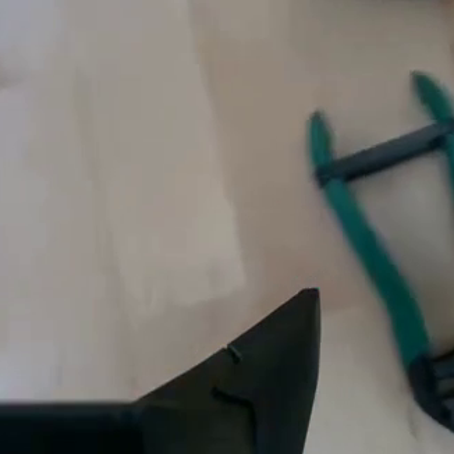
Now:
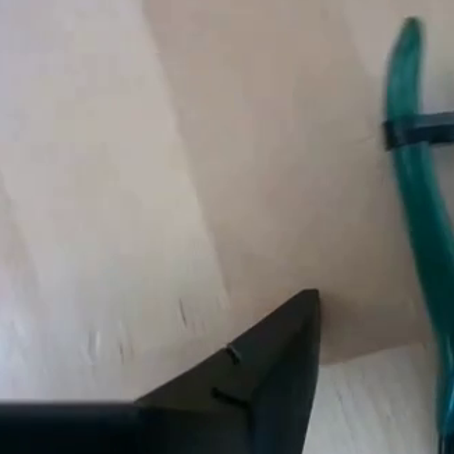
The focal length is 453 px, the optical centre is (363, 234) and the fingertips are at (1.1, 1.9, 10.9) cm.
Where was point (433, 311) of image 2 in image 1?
[375, 280]
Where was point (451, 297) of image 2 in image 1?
[384, 274]
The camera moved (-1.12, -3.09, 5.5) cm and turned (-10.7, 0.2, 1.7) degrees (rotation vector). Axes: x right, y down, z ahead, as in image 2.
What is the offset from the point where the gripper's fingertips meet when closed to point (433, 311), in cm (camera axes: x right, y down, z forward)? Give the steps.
In image 1: (375, 280)
Lens distortion: small
Without the rotation = (375, 280) rotated by (10.7, -0.2, -1.7) degrees = (373, 195)
Disparity in y = 195 - 311 = -116 px
Pixels from centre = 195 - 234 = -39 px
Depth = (focal length * move down - pixels from centre * move ahead) / disparity = (453 * (-3.09) - (-39) * 5.5) / (-116) = (-1399.77 - (-214.5)) / (-116) = -1185.27 / (-116) = 10.2 cm
Right of the camera = (x - centre x) * depth / focal length = (433 - 363) * 10.2 / 453 = 1.6 cm
Down from the camera = (y - centre y) * depth / focal length = (311 - 234) * 10.2 / 453 = 1.7 cm
From the fingertips = (right, down, depth) - fingertips = (1.6, 1.7, 10.2) - (1.1, 1.9, 10.9) = (0.5, -0.2, -0.7) cm
Between the fingers? yes
